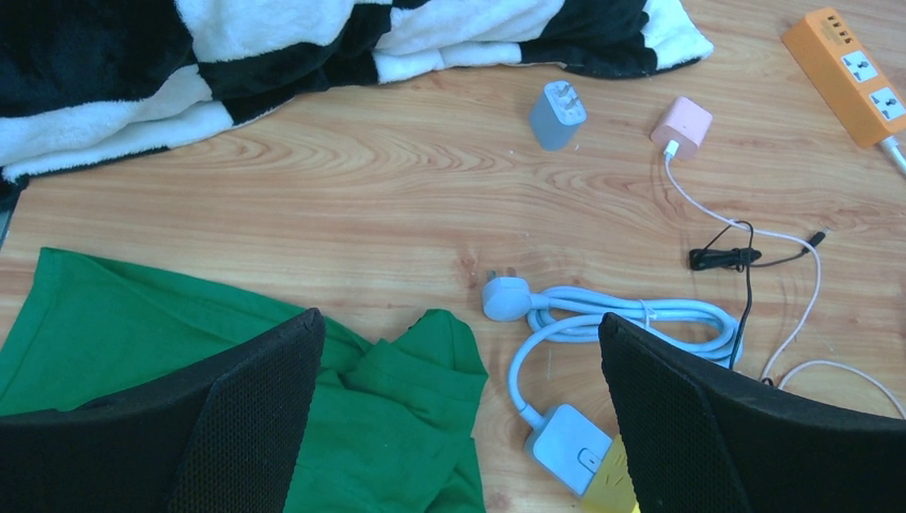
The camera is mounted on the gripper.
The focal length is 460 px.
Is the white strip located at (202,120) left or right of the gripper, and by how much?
Looks like 0.199 metres left.
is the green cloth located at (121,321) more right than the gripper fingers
Nope.
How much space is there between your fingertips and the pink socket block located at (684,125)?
About 0.369 metres straight-line.
